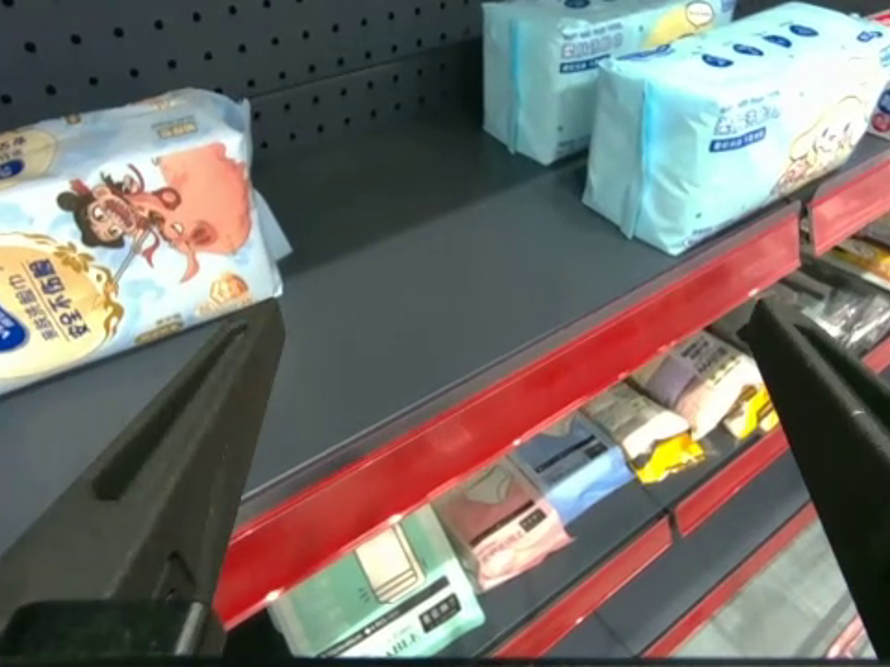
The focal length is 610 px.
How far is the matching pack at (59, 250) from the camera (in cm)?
30.1
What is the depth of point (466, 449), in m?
0.320
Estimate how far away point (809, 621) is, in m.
1.139
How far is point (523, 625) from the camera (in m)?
0.649
